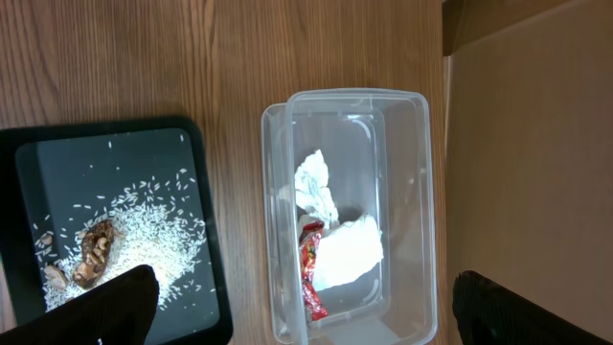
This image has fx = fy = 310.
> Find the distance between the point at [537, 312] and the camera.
I'd say 6.7 cm.
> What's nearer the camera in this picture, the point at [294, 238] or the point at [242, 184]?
The point at [294, 238] is closer.
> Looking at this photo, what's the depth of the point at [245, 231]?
About 40.2 cm from the camera.
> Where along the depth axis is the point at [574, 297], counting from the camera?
38.2 cm.
